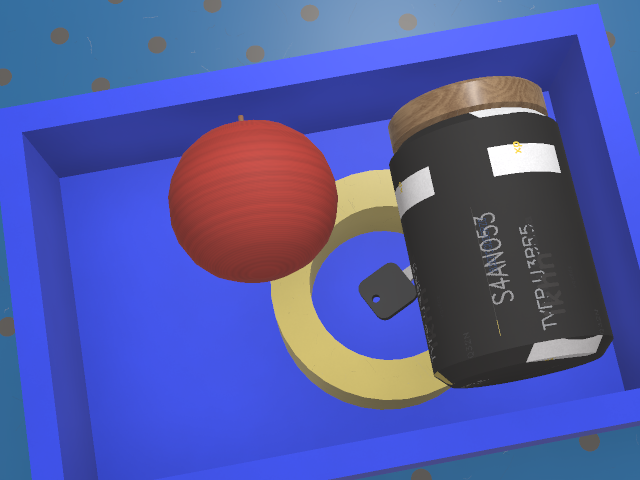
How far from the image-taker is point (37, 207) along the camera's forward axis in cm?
51.6

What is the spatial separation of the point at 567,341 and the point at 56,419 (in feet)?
0.740

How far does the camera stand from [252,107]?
535 millimetres

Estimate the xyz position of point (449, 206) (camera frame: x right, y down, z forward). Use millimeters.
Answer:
(54, -14, 448)

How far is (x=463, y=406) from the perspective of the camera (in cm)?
54.8

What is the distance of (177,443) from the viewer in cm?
54.5

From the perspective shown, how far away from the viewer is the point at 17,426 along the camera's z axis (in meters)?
0.551

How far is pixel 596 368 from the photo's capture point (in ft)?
1.811

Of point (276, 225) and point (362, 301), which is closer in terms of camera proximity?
point (276, 225)

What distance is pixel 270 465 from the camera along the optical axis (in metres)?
0.471

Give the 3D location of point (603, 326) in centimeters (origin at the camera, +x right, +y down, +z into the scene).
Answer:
(11.7, 3.6, 44.2)

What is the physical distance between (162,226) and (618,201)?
236 millimetres

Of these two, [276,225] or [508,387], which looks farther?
[508,387]

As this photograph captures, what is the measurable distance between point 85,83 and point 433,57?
0.202m

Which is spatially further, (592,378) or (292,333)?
(592,378)

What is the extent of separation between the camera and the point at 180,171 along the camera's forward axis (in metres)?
0.470

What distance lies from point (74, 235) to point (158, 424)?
0.366ft

